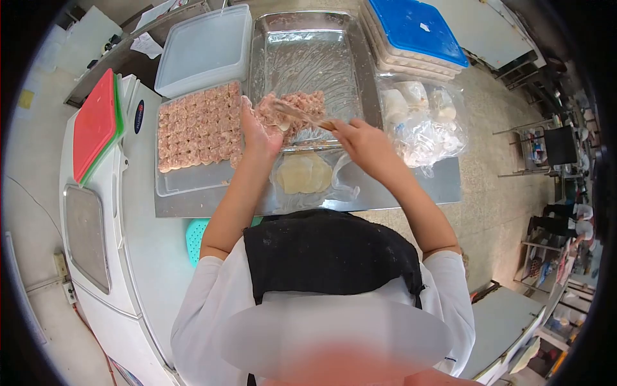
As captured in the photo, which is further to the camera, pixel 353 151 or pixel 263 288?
pixel 353 151

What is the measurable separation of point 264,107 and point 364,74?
0.32 metres

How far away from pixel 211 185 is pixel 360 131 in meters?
0.41

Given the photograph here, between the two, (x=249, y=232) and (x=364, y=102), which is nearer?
(x=249, y=232)

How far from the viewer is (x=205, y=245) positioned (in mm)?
327

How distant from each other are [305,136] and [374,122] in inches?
7.24

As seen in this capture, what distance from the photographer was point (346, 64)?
50.2 cm

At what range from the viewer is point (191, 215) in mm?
511

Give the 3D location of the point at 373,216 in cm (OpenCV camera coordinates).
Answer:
(45.9, 14.7, 131.4)

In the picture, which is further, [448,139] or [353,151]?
[448,139]

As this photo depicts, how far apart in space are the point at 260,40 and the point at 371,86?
14.25 inches

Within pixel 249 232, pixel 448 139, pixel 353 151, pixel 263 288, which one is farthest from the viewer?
pixel 448 139

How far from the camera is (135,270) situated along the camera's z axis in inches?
18.19

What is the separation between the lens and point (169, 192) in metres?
0.50

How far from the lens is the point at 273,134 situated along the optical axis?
1.193ft

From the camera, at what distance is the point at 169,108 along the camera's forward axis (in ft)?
1.50

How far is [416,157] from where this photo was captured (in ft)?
1.55

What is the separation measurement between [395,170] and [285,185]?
0.29 metres

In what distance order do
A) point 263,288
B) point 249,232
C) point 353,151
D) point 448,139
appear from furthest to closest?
point 448,139, point 353,151, point 249,232, point 263,288

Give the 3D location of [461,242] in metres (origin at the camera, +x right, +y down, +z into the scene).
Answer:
(1.366, 0.415, 1.315)

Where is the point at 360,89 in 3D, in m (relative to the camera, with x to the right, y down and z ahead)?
(0.153, -0.305, 0.494)

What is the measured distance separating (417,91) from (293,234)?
1.629 ft

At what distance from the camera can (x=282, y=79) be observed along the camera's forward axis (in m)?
0.50
